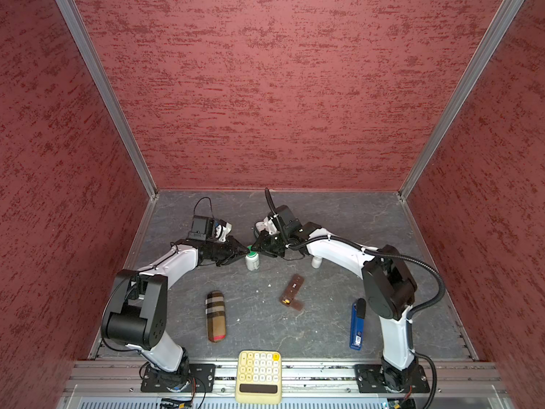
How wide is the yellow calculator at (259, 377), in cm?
12.9
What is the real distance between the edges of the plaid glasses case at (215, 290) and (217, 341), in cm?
15.9
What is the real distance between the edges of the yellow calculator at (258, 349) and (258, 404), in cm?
13.3
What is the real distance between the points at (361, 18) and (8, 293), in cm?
110.8
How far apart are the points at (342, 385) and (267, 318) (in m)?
0.285
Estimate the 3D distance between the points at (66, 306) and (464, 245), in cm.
125.9
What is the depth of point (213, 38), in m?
0.777
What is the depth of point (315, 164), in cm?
114.4
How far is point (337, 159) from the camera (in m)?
1.121
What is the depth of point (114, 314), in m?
0.471
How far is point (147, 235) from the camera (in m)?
1.096
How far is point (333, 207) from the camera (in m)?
1.181
